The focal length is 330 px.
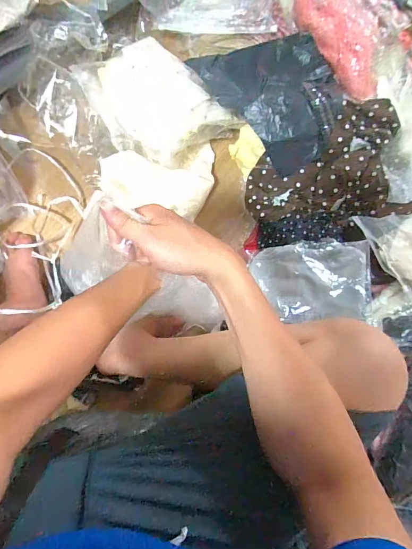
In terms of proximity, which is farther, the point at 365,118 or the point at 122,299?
the point at 365,118

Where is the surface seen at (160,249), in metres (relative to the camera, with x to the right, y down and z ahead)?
(-0.042, -0.023, 0.307)

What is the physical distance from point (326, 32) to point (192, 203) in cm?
41.4

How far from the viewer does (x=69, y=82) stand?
2.140 ft

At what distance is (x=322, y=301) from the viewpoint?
577mm

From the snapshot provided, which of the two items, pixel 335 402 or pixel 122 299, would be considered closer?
pixel 335 402

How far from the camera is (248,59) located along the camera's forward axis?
66.7cm

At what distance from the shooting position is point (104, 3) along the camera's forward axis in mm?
639

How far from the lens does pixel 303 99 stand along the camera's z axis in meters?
0.623

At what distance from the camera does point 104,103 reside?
2.145 ft

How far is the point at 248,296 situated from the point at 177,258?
76mm

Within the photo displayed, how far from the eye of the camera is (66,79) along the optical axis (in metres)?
0.651

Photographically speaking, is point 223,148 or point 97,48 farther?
point 223,148

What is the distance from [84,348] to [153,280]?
10.6 cm

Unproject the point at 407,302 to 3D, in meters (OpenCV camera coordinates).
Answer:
(0.332, 0.047, 0.549)

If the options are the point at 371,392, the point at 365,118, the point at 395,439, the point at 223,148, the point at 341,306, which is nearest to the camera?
the point at 371,392

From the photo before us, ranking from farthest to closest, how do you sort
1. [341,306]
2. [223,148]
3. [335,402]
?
[223,148] → [341,306] → [335,402]

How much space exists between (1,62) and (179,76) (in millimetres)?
323

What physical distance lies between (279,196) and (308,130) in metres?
0.128

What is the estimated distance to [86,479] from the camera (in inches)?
14.14

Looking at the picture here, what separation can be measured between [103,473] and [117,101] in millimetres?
632

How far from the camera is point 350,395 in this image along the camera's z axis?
37.5 centimetres

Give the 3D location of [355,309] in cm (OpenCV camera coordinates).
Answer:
(24.9, 5.9, 55.4)
